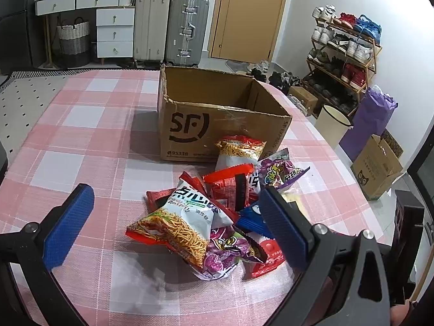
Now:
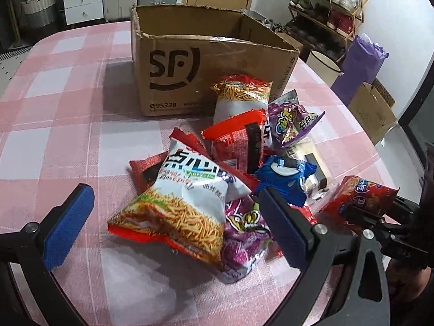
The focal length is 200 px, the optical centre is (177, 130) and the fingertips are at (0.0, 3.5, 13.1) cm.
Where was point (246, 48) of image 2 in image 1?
[246, 115]
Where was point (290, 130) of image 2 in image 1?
[276, 181]
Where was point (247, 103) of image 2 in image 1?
[241, 158]
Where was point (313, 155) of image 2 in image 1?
[296, 203]
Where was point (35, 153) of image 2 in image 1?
[68, 173]
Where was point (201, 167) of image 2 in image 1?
[197, 199]
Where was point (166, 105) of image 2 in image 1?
[180, 154]
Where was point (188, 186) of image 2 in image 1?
[186, 210]
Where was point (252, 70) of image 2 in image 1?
[250, 132]
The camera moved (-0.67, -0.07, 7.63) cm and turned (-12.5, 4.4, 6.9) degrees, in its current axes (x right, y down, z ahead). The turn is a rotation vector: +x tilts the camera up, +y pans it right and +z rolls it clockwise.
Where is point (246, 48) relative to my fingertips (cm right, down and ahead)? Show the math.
In image 1: (246, 115)
Lens distortion: too large to triangulate
Depth by eye ≈ 22.4 cm
Right of the camera ≈ 8.7 cm
Down from the camera ≈ -10.3 cm
Offset = (right, down, depth) − fingertips = (8.7, -10.3, 22.4) − (0.0, 3.5, 13.1) = (8.7, -13.8, 9.3) cm
Between the fingers? no
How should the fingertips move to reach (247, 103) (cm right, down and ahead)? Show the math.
In image 1: (241, 158)
Lens distortion: small
Corrected for the turn = (241, 158) rotated by (12.5, -4.4, -6.9) degrees = (224, 107)
Shift in x = 224 − 247 = -23 px
Pixels from centre = 224 − 177 = 47 px
Depth = (focal length × move right − pixels from centre × move ahead) ÷ shift = (200 × (-0.67) − 47 × 7.63) ÷ (-23) = (-134 − 358.61) ÷ (-23) = -492.61 ÷ (-23) = 21.4 cm
Right of the camera ≈ 7.9 cm
Down from the camera ≈ -3.1 cm
Offset = (right, down, depth) − fingertips = (7.9, -3.1, 21.4) − (0.0, 3.5, 13.1) = (7.9, -6.6, 8.3) cm
Between the fingers? no
